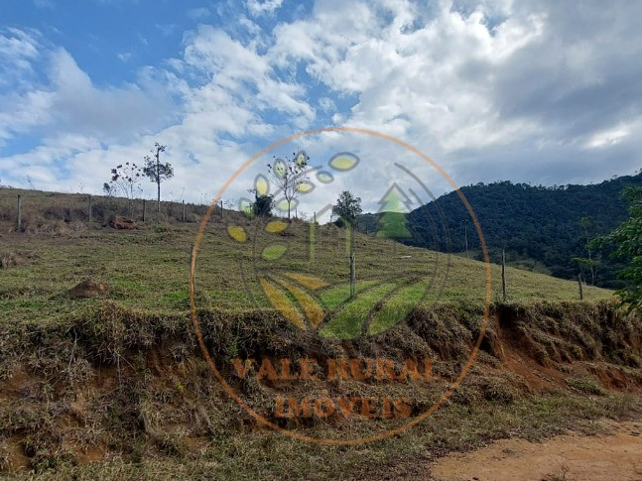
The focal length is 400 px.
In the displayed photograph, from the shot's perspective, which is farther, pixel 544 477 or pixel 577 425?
pixel 577 425

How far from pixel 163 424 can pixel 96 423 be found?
79 cm

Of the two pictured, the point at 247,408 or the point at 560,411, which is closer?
the point at 247,408

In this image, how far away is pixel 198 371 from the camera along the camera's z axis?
613 centimetres

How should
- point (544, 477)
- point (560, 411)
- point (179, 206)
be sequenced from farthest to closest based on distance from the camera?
1. point (179, 206)
2. point (560, 411)
3. point (544, 477)

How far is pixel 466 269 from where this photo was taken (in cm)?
1694

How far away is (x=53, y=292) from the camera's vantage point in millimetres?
8051

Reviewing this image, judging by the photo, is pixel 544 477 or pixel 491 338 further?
pixel 491 338

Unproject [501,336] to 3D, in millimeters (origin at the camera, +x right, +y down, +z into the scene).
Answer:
(4270, 2317, 9022)

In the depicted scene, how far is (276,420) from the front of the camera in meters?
5.72

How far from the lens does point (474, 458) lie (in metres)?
5.01

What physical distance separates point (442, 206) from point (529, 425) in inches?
154

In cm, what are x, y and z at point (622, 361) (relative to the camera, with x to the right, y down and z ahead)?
(770, 313, 959)

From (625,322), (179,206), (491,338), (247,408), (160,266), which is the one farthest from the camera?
(179,206)

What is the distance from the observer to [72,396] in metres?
5.13

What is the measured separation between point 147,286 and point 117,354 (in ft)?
12.0

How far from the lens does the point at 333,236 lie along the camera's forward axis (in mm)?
12896

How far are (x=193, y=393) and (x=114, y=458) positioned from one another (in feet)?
4.53

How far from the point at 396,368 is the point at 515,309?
161 inches

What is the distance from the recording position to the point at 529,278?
1868 centimetres

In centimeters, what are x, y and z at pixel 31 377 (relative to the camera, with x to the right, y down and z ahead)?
(-377, 182, 513)

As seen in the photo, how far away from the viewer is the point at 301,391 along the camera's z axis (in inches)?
247

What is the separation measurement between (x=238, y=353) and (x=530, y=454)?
464 cm
